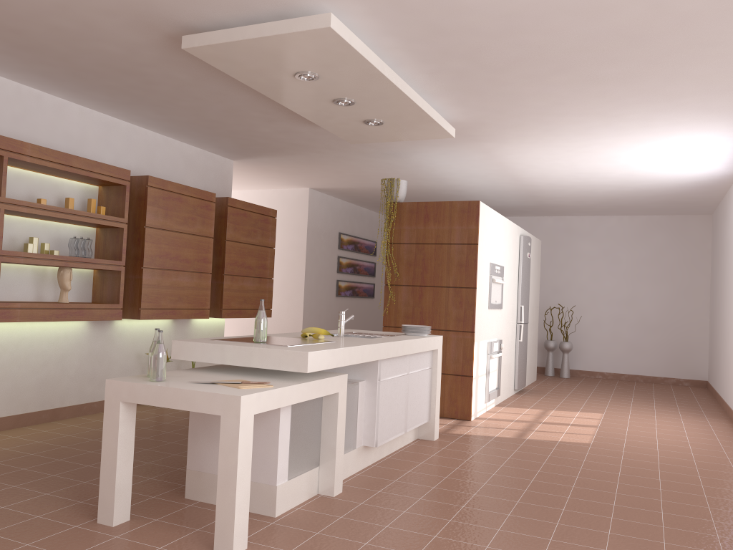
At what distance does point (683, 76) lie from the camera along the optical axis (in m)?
3.85

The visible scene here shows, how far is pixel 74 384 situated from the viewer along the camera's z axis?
5093 mm

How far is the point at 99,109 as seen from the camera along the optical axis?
5.16m

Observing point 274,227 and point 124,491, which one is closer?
point 124,491

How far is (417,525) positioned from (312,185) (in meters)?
5.88

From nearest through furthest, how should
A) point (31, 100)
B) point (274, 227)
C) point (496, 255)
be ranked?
point (31, 100), point (496, 255), point (274, 227)

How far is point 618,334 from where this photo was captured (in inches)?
379

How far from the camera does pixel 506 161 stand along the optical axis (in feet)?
20.9

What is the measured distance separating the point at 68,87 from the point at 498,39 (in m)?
3.13

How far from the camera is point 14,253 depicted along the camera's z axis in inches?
164

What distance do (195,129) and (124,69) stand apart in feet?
4.95

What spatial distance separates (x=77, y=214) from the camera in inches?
182

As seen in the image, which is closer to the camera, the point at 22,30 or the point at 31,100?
the point at 22,30

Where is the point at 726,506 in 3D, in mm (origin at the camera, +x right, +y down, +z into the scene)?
(2004, 1288, 3529)

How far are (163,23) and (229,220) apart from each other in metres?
2.98

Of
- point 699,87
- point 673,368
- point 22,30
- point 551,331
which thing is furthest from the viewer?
point 551,331

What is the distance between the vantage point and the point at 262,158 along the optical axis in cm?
677

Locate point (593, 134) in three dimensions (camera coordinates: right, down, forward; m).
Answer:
(1.88, -1.16, 5.25)

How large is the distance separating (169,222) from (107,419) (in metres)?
2.92

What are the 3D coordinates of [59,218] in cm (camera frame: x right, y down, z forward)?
(-220, -40, 455)

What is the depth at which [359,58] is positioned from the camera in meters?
3.43

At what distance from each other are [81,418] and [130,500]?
2468 millimetres

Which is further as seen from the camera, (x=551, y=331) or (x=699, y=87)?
(x=551, y=331)
